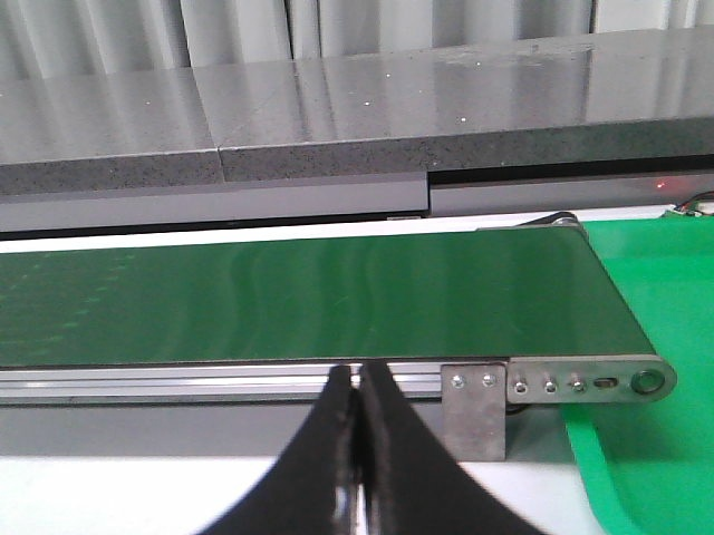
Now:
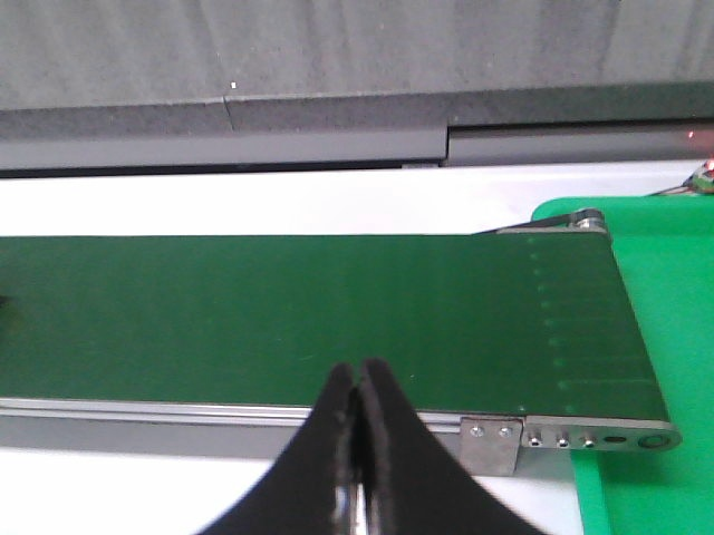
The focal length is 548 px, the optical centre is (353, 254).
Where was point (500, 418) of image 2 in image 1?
[481, 362]
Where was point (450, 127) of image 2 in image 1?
[429, 175]
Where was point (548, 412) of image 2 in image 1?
[531, 354]
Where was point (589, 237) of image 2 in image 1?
[564, 231]
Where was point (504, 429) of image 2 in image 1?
[487, 377]
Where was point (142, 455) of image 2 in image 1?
[96, 455]
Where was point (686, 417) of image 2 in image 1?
[688, 398]
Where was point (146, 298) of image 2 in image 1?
[121, 288]
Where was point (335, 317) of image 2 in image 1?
[311, 294]
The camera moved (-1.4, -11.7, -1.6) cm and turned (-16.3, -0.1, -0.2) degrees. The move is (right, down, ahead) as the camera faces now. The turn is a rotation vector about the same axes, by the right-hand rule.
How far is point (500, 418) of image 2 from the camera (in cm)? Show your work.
Match in image 1: (481, 362)
Lens distortion: small
Corrected for the turn = (481, 362) rotated by (16.3, 0.1, 0.2) degrees = (480, 205)
Shift in y = 205 − 418 = -213 px
Pixels from centre = 205 − 254 = -49 px
Depth = (focal length × move down − pixels from centre × move ahead) ÷ shift = (548 × (-11.7) − (-49) × (-1.6)) ÷ (-213) = (-6411.6 − 78.4) ÷ (-213) = -6490 ÷ (-213) = 30.5 cm
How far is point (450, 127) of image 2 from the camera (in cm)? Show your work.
Match in image 1: (429, 175)
Lens distortion: small
Corrected for the turn = (429, 175) rotated by (16.3, 0.1, 0.2) degrees = (437, 4)
Shift in y = 4 − 127 = -123 px
Pixels from centre = 4 − 254 = -250 px
Depth = (focal length × move down − pixels from centre × move ahead) ÷ shift = (548 × (-11.7) − (-250) × (-1.6)) ÷ (-123) = (-6411.6 − 400) ÷ (-123) = -6811.6 ÷ (-123) = 55.4 cm
